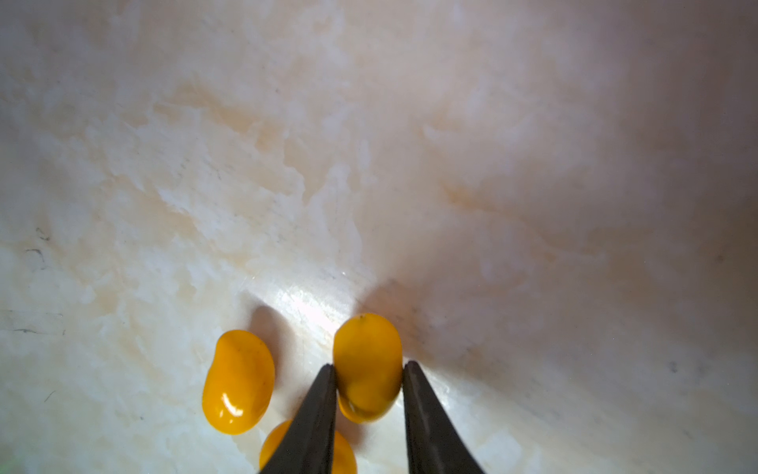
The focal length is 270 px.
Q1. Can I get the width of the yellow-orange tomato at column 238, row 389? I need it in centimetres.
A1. Around 2.6 cm across.

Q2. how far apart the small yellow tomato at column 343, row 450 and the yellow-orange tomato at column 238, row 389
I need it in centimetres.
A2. The distance is about 4.6 cm.

